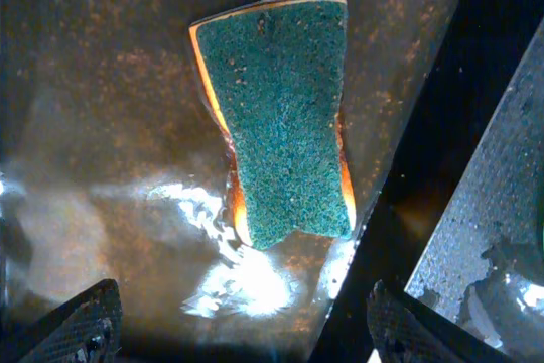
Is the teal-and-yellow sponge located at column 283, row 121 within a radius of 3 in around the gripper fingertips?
Yes.

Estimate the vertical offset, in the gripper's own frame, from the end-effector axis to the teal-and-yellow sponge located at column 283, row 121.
Up: 1.6 in.

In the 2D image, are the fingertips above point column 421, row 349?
Yes.

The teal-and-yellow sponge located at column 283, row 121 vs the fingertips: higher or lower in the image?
Higher.

